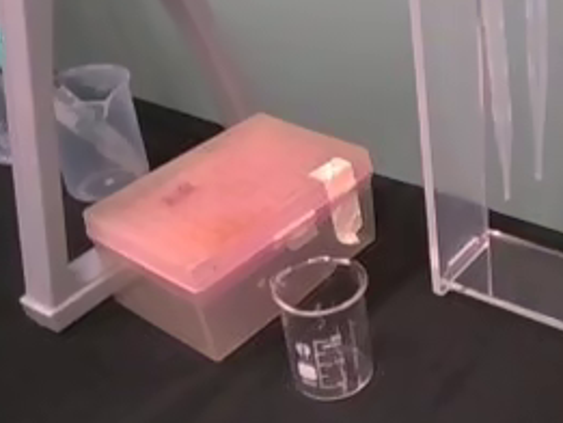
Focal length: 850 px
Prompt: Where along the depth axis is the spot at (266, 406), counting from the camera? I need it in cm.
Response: About 36.8 cm

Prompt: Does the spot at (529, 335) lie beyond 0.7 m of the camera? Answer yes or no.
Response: No

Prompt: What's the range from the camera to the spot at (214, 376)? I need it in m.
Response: About 0.389 m

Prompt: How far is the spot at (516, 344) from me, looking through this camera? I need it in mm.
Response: About 366 mm

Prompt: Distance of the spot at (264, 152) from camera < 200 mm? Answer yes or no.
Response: No

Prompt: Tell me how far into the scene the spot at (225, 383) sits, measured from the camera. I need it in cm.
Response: About 38.4 cm

